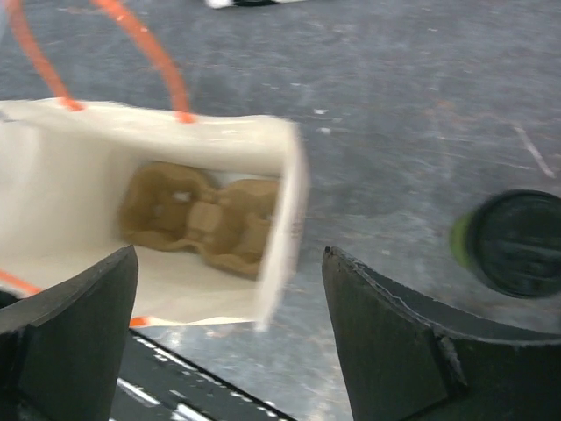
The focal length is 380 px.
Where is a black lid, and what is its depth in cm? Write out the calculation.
Position in the image: (528, 230)
Endpoints: (528, 190), (528, 297)
Apparent size = 297 - 190 = 107 px
Actual size ≈ 8.6 cm
Distance from the camera = focal length * actual size / apparent size = 380 * 8.6 / 107 = 30.5 cm
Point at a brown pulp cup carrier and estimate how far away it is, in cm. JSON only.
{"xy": [179, 215], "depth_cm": 47.8}
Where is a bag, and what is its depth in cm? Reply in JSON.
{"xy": [53, 158], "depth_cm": 31.2}
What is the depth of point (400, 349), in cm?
8.0
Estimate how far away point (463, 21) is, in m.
0.43
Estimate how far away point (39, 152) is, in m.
0.30
